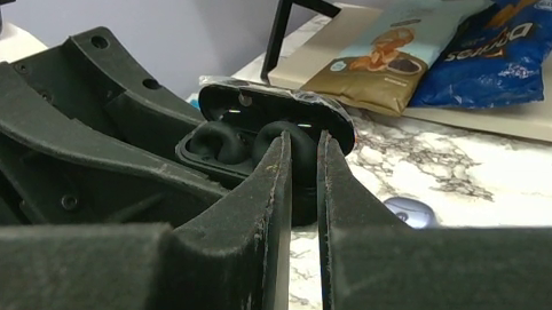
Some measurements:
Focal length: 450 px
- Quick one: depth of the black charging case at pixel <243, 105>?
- It's roughly 6.6 in from the lens.
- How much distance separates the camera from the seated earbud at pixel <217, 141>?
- Around 6.6 in.
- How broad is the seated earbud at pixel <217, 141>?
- Roughly 0.5 in.
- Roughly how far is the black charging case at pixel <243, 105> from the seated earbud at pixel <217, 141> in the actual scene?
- Around 0.6 in.
